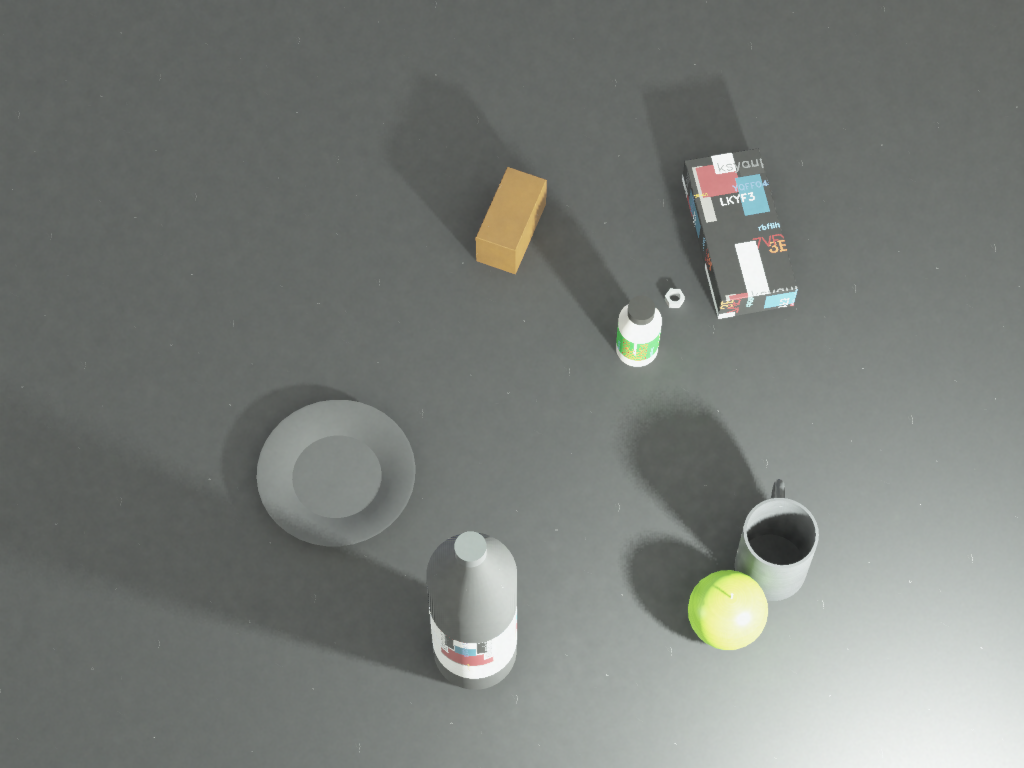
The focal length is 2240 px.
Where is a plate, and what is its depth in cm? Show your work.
Location: (336, 473)
Endpoints: (257, 473), (414, 473)
Apparent size = 414 - 257 = 157 px
Physical size ≈ 17.1 cm
Depth = focal length × physical size / apparent size = 2240 × 17.1 / 157 = 244.0 cm
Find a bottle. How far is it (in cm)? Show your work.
Location: (473, 609)
Endpoints: (429, 610), (516, 610)
Apparent size = 516 - 429 = 87 px
Physical size ≈ 8.5 cm
Depth = focal length × physical size / apparent size = 2240 × 8.5 / 87 = 218.9 cm
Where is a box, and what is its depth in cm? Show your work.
Location: (511, 220)
Endpoints: (491, 265), (530, 175)
Apparent size = √((530 - 491)² + (265 - 175)²) = 98 px
Physical size ≈ 11.2 cm
Depth = focal length × physical size / apparent size = 2240 × 11.2 / 98 = 256.0 cm
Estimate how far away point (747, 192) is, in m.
2.551
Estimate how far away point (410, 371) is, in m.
2.505
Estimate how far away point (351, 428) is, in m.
2.467
